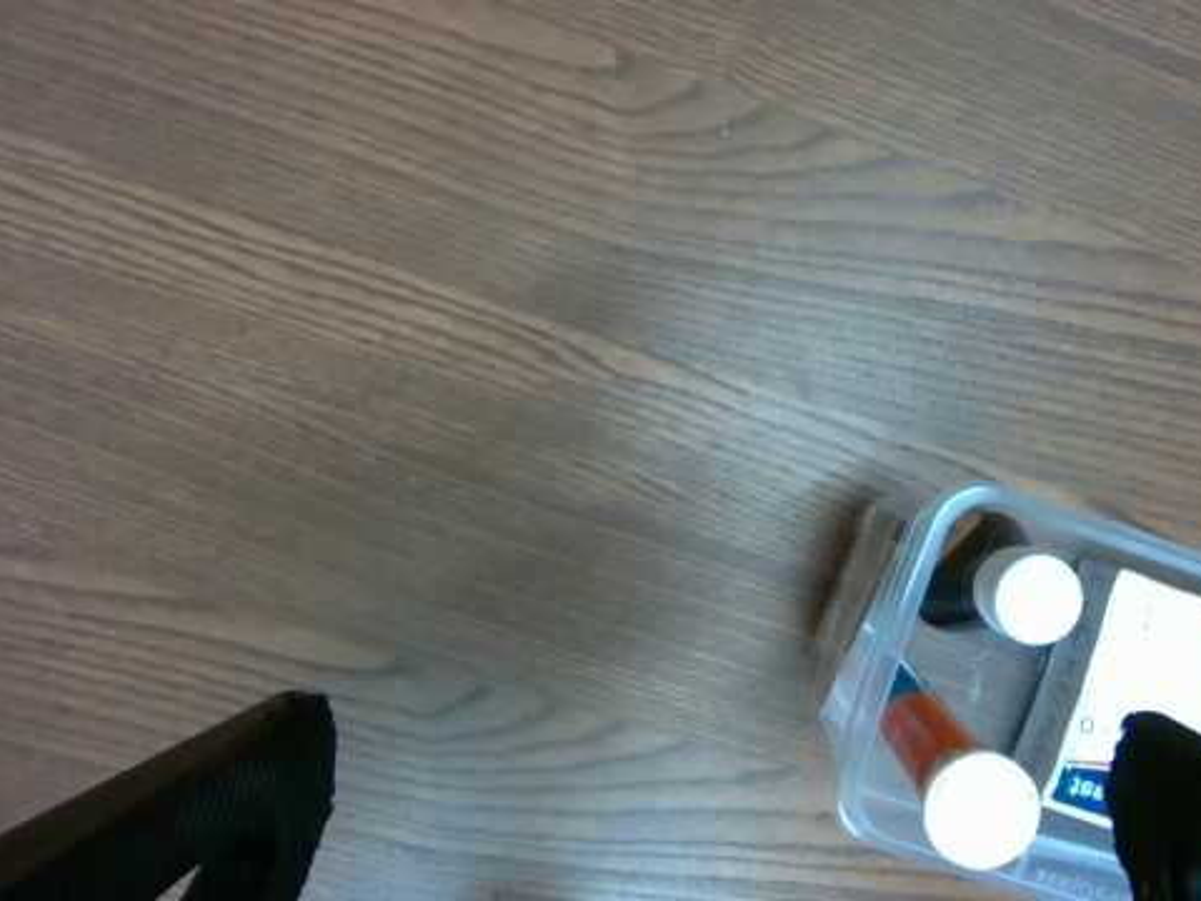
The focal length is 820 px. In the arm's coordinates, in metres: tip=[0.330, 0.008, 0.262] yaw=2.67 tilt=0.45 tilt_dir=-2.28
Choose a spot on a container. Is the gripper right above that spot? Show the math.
Container: pixel (979, 671)
Where the gripper would land: (649, 515)
Offset right in the image ≈ 0.154 m
Offset up in the image ≈ -0.074 m
Image right, in the arm's axes = (cos(yaw), sin(yaw)) = (cos(2.67), sin(2.67)) = (-0.891, 0.454)
Image up, in the arm's axes = (-sin(yaw), cos(yaw)) = (-0.454, -0.891)
Move = offset right × image right + offset up × image up = 0.154 × (-0.891, 0.454) + (-0.074) × (-0.454, -0.891) = (-0.104, 0.136) m
Target = tip + move = (0.330, 0.008) + (-0.104, 0.136) = (0.226, 0.144) m
Length of the move = √((-0.104)² + 0.136²) = 0.171 m
Lined up (within 0.02 m)? 0.171 ≥ 0.02, so no
